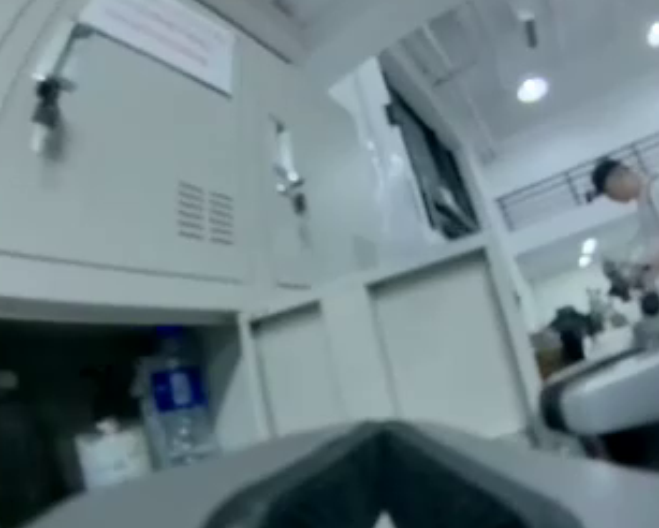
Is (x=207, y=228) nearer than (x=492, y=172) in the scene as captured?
Yes

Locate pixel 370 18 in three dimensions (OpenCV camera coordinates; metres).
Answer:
(0.145, -1.079, 1.209)

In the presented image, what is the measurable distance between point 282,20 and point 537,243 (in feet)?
19.821

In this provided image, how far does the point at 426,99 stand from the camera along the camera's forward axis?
4491mm

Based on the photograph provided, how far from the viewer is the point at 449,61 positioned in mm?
4173

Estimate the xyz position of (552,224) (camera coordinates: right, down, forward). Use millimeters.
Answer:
(4320, -790, 5359)

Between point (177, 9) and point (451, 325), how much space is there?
0.541 m

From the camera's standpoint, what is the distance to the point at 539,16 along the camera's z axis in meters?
3.644

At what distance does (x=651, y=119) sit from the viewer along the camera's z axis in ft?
13.521

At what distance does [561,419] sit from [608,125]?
7.585m

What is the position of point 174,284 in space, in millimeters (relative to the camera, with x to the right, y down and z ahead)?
(-140, 18, 285)

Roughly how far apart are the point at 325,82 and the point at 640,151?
6621 mm

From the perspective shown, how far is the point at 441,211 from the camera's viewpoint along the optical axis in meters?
3.685

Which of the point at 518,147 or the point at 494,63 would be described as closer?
the point at 494,63

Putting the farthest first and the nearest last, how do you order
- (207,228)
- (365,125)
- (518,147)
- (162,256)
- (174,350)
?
(518,147)
(365,125)
(174,350)
(207,228)
(162,256)

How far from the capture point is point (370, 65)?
8.404 feet

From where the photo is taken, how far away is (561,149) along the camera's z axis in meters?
5.290

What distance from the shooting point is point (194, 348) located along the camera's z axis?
1.339 feet

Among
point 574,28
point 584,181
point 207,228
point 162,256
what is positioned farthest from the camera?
point 584,181

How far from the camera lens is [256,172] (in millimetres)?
415

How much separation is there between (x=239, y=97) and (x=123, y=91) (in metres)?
0.172

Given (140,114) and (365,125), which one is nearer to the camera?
(140,114)

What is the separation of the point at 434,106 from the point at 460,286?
17.306ft
